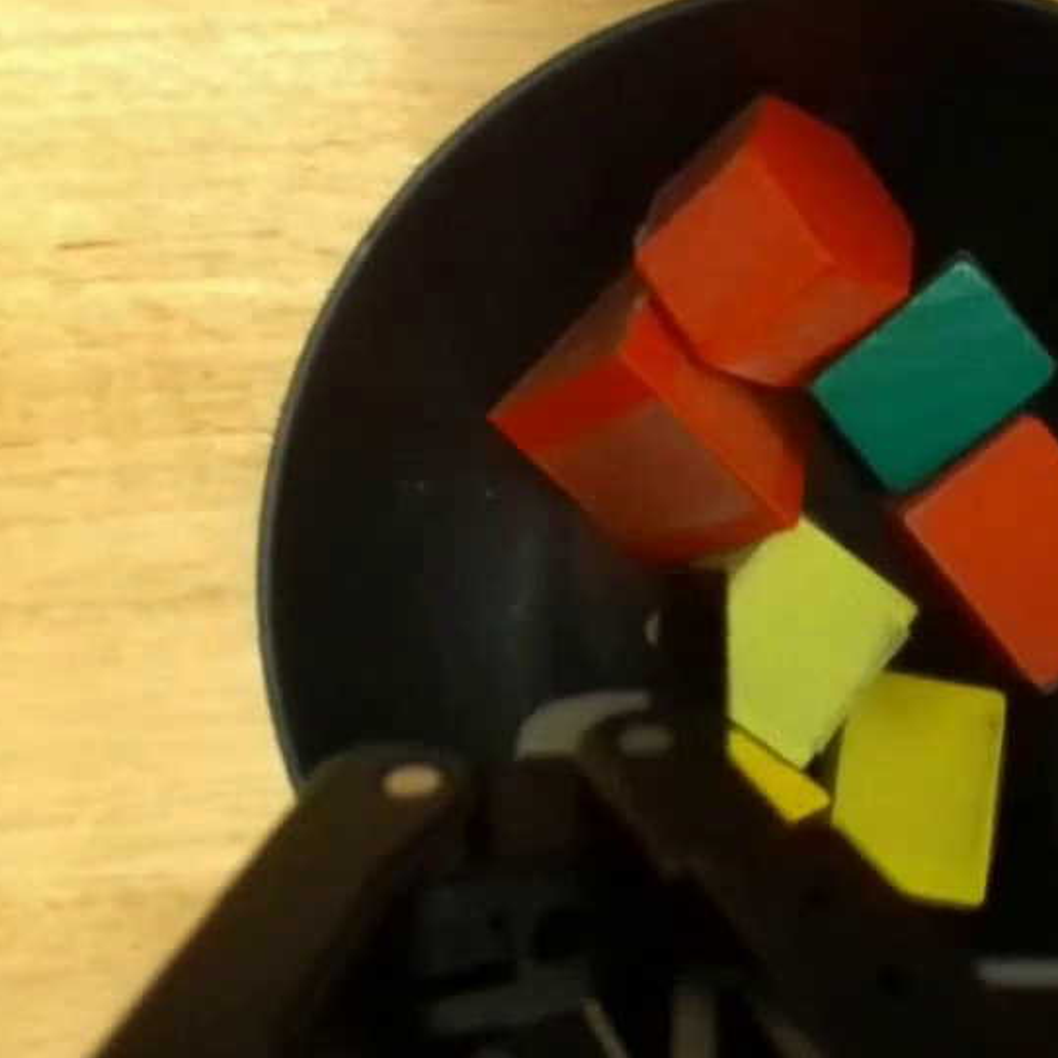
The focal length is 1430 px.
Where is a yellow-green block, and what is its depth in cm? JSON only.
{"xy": [813, 641], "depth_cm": 22.6}
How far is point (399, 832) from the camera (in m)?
0.106
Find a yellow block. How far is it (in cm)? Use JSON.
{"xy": [924, 783], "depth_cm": 23.5}
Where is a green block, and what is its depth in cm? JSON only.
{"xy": [930, 375], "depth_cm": 22.4}
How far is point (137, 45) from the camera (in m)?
0.253
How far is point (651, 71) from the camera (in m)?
0.199
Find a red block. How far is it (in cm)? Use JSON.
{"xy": [777, 246], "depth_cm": 20.9}
